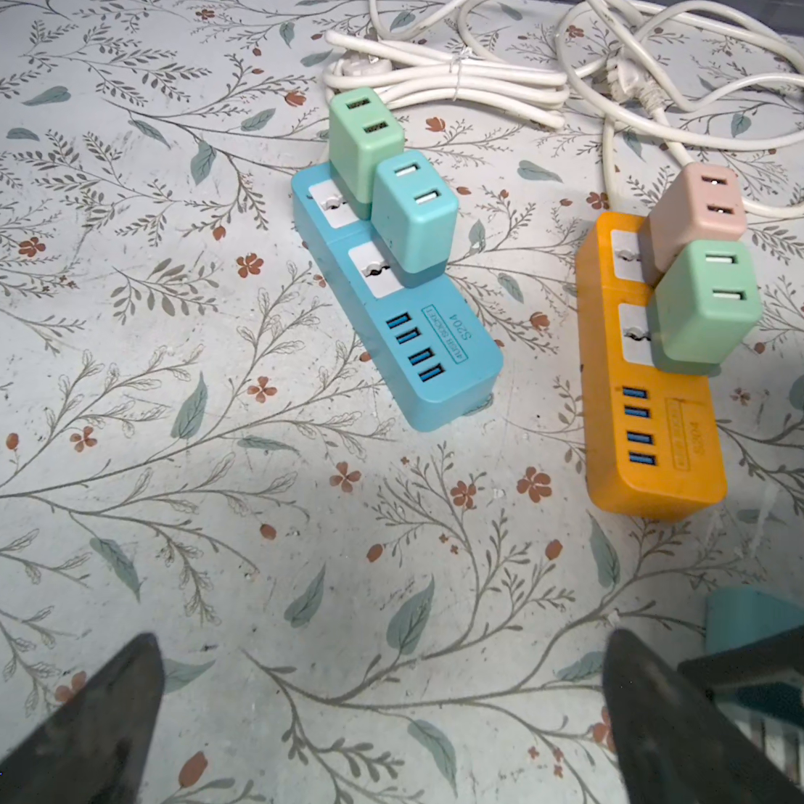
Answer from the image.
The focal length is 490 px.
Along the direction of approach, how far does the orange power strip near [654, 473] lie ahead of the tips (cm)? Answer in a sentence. In the gripper's forward direction, the gap from the tips to the orange power strip near [654, 473] measures 11.3cm.
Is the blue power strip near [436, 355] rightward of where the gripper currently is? yes
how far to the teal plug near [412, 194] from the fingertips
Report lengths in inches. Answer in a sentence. The separation between the fingertips and the teal plug near [412, 194] measures 7.1in.
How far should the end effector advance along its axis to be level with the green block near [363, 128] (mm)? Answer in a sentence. The forward distance from the fingertips along the tool axis to the green block near [363, 128] is 204mm.
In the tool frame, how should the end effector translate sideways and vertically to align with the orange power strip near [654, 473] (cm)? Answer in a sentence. To center the orange power strip near [654, 473] on the tool axis, the gripper moves 12.2cm right and 4.3cm down.
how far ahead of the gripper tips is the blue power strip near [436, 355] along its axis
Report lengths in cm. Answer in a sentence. The along-axis distance from the fingertips to the blue power strip near [436, 355] works out to 15.5cm.
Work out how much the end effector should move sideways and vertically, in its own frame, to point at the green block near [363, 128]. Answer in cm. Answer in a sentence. The in-plane displacement from the gripper axis to the green block near [363, 128] amounts to 0.6cm left and 8.3cm up.
